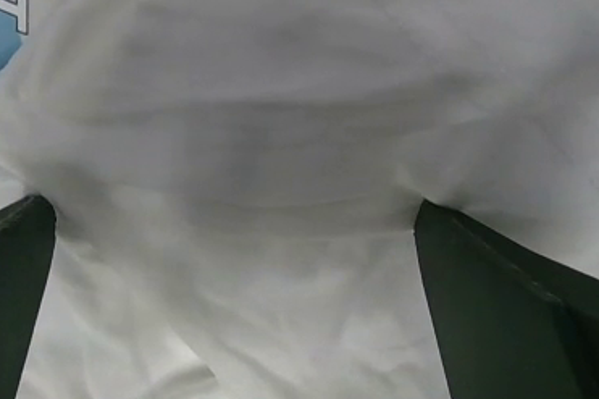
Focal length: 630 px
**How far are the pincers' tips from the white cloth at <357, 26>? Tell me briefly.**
The white cloth at <357, 26> is 2 in away.

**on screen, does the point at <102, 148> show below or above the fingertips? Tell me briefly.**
The point at <102, 148> appears above the fingertips in the picture.

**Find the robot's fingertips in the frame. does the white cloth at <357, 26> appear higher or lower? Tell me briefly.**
The white cloth at <357, 26> is higher in the frame.

